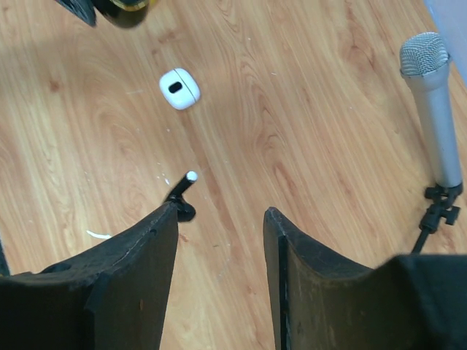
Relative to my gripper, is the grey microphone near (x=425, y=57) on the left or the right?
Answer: right
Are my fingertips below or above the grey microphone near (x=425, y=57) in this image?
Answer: below
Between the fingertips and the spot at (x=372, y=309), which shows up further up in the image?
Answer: the fingertips
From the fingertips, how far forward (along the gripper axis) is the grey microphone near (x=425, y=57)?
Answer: 22.2 cm
